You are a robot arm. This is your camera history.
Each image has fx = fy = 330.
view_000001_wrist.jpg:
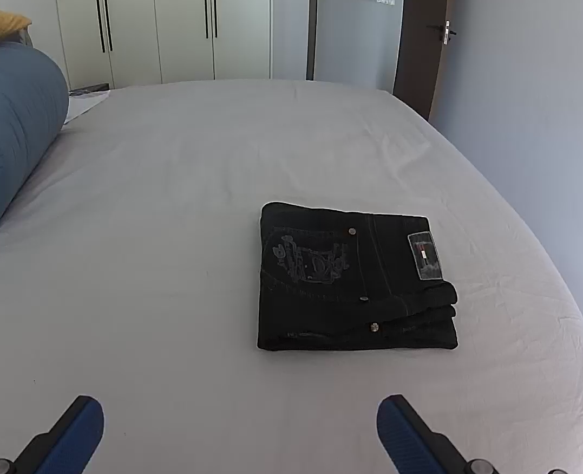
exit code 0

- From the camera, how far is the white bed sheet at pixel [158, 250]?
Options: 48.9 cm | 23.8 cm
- 48.9 cm
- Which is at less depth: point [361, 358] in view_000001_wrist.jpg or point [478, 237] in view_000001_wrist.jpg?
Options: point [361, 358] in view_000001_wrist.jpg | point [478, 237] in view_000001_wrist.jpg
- point [361, 358] in view_000001_wrist.jpg
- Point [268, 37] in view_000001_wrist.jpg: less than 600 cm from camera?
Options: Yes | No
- Yes
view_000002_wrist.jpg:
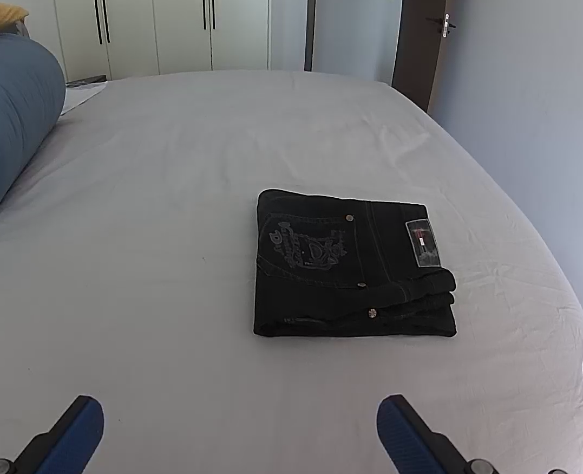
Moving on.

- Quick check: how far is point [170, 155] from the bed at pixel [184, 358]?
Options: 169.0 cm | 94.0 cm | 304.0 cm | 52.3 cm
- 52.3 cm
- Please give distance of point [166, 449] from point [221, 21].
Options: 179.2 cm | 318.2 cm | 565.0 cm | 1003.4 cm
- 318.2 cm
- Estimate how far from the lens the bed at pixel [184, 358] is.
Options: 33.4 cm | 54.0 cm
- 33.4 cm
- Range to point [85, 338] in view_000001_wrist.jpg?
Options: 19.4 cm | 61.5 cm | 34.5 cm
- 34.5 cm
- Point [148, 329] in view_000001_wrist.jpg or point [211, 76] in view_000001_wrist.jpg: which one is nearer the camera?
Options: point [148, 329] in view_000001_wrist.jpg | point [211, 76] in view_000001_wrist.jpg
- point [148, 329] in view_000001_wrist.jpg
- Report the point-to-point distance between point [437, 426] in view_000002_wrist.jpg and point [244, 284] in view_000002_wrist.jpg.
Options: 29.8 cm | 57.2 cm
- 29.8 cm
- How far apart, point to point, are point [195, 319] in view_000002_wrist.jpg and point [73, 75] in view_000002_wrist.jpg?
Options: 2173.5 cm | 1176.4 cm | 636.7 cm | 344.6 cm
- 344.6 cm
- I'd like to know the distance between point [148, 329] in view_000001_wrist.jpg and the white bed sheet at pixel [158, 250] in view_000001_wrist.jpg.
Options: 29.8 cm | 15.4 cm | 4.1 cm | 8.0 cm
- 15.4 cm
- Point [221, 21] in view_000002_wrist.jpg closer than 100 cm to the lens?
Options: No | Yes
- No
